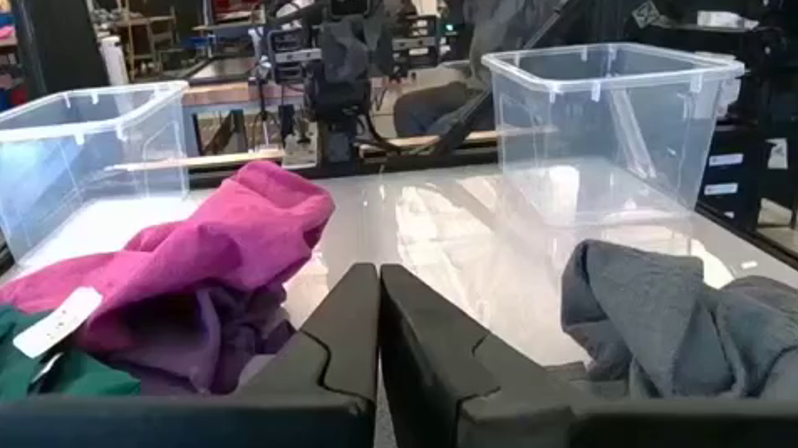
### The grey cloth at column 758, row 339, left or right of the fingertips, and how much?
Right: 195 millimetres

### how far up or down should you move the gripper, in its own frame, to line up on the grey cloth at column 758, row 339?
Down: 98 millimetres

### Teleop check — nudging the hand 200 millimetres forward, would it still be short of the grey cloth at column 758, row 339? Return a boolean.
False

